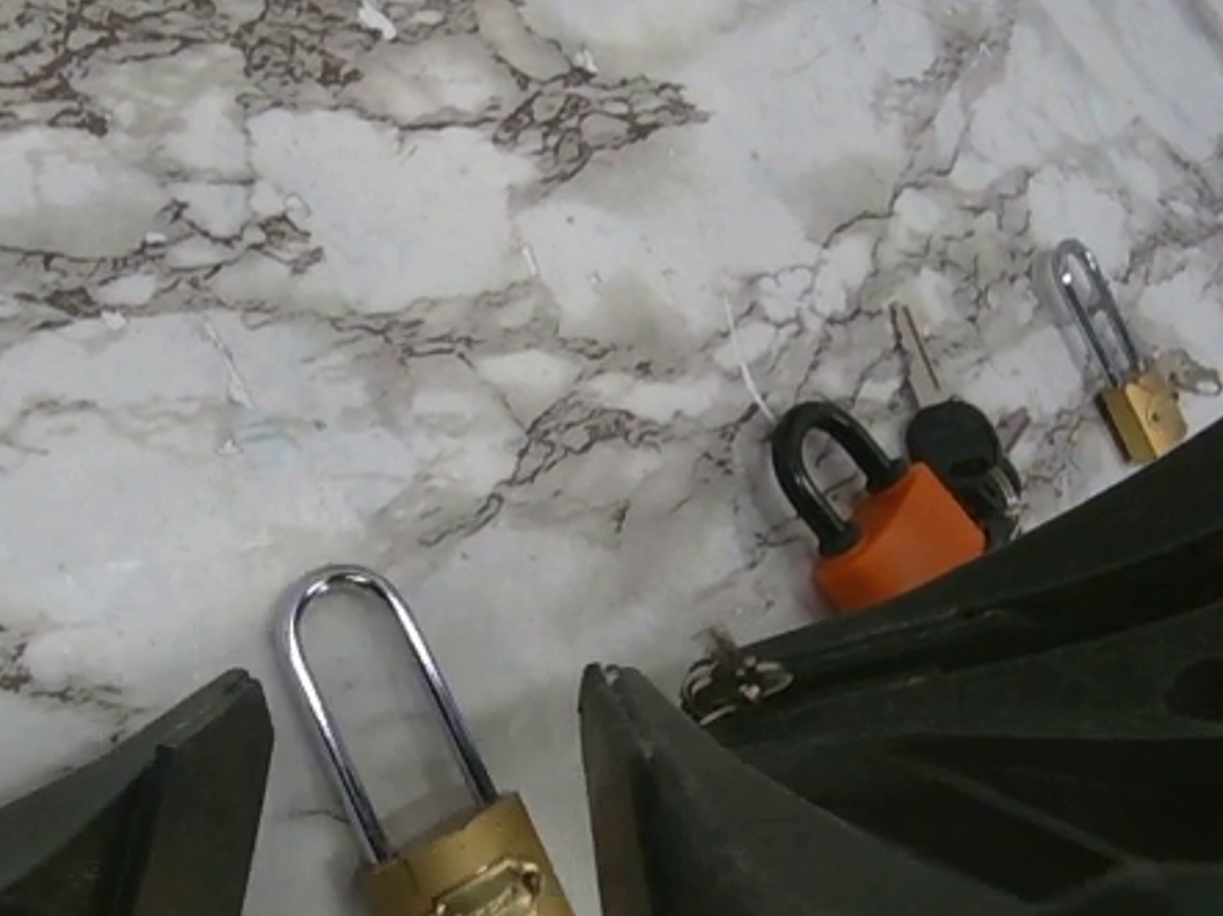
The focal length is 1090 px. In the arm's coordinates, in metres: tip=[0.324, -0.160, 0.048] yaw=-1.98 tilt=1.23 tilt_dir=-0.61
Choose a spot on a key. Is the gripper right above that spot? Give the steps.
Key: pixel (953, 438)
Spot straight below the gripper: (319, 725)
Offset right in the picture ≈ 0.166 m
Offset up in the picture ≈ 0.084 m
Picture right, in the arm's axes = (cos(yaw), sin(yaw)) = (cos(-1.98), sin(-1.98)) = (-0.398, -0.917)
Picture up, in the arm's axes = (-sin(yaw), cos(yaw)) = (0.917, -0.398)
Move = offset right × picture right + offset up × picture up = 0.166 × (-0.398, -0.917) + 0.084 × (0.917, -0.398) = (0.011, -0.186) m
Target = tip + move = (0.324, -0.160) + (0.011, -0.186) = (0.335, -0.346) m
Length of the move = √(0.011² + (-0.186)²) = 0.186 m
Lined up (within 0.02 m)? 0.186 ≥ 0.02, so no
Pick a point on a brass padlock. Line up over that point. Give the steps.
Brass padlock: pixel (1144, 416)
Spot straight below the gripper: (319, 725)
Offset right in the picture ≈ 0.265 m
Offset up in the picture ≈ 0.113 m
Picture right, in the arm's axes = (cos(yaw), sin(yaw)) = (cos(-1.98), sin(-1.98)) = (-0.398, -0.917)
Picture up, in the arm's axes = (-sin(yaw), cos(yaw)) = (0.917, -0.398)
Move = offset right × picture right + offset up × picture up = 0.265 × (-0.398, -0.917) + 0.113 × (0.917, -0.398) = (-0.002, -0.288) m
Target = tip + move = (0.324, -0.160) + (-0.002, -0.288) = (0.322, -0.448) m
Length of the move = √((-0.002)² + (-0.288)²) = 0.288 m
Lined up to begin with (within 0.02 m)? 0.288 ≥ 0.02, so no
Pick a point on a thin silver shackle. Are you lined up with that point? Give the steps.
Thin silver shackle: pixel (1069, 264)
Spot straight below the gripper: (319, 725)
Offset right in the picture ≈ 0.254 m
Offset up in the picture ≈ 0.168 m
Picture right, in the arm's axes = (cos(yaw), sin(yaw)) = (cos(-1.98), sin(-1.98)) = (-0.398, -0.917)
Picture up, in the arm's axes = (-sin(yaw), cos(yaw)) = (0.917, -0.398)
Move = offset right × picture right + offset up × picture up = 0.254 × (-0.398, -0.917) + 0.168 × (0.917, -0.398) = (0.053, -0.300) m
Target = tip + move = (0.324, -0.160) + (0.053, -0.300) = (0.377, -0.460) m
Length of the move = √(0.053² + (-0.300)²) = 0.305 m
Lined up (within 0.02 m)? 0.305 ≥ 0.02, so no
